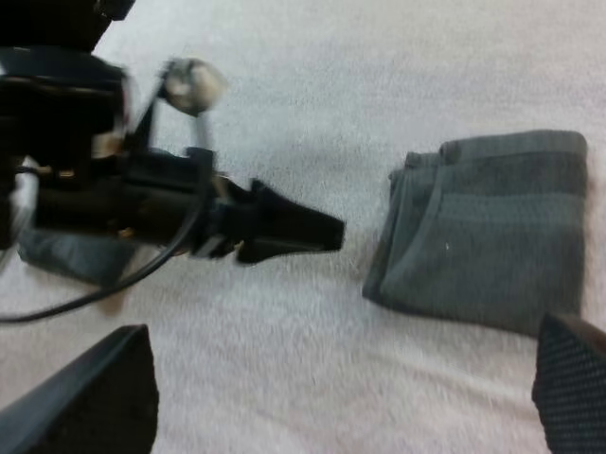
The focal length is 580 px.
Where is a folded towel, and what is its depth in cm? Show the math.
Position in the image: (492, 236)
Edges: (384, 222), (585, 236)
Size in pixels = √((585 − 384)² + (236 − 222)²) = 201 px
Real size ≈ 15.9 cm
Distance from the camera = focal length × real size / size in pixels = 580 × 15.9 / 201 = 45.9 cm
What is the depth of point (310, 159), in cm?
57.5
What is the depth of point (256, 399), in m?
0.480
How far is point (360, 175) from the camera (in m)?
0.544
